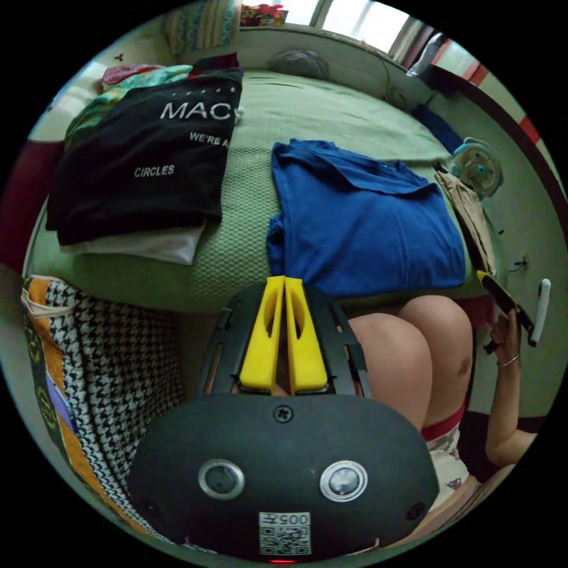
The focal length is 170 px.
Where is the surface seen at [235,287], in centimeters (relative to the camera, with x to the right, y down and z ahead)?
(-7.2, -0.1, 23.5)

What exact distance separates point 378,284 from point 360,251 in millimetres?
67

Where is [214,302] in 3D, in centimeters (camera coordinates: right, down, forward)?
(-10.8, 2.2, 24.0)

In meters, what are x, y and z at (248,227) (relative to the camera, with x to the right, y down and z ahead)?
(-0.054, -0.088, 0.228)

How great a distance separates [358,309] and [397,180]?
1.077 feet

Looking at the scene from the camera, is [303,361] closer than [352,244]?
Yes

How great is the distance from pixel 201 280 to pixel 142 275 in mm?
104

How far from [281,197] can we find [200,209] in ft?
0.395

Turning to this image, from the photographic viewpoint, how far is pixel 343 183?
0.833 ft

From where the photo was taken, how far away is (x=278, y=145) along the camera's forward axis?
232 millimetres

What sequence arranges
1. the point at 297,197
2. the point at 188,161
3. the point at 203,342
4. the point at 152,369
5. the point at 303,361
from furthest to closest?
the point at 203,342 → the point at 152,369 → the point at 297,197 → the point at 188,161 → the point at 303,361

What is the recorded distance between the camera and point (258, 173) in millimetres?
242

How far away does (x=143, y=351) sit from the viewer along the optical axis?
0.352m

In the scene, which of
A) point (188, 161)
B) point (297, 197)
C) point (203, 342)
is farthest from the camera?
point (203, 342)

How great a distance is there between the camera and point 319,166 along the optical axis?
240 mm

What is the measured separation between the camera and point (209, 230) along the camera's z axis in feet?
0.716

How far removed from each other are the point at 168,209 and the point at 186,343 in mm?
619

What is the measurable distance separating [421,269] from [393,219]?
0.366ft

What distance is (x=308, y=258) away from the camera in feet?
0.762

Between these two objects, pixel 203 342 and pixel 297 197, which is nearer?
pixel 297 197

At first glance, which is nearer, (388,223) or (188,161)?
(188,161)

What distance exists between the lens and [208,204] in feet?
0.631

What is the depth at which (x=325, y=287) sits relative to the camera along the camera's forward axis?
0.784 ft
